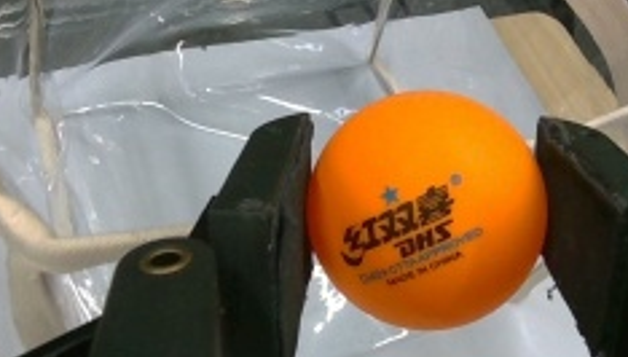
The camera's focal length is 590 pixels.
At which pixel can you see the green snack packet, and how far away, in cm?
I don't see a green snack packet.
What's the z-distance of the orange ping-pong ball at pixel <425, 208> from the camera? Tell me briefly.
Around 7.2 cm.
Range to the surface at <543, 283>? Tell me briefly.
It's roughly 37.7 cm from the lens.
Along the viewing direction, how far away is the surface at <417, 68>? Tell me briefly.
I'd say 45.0 cm.
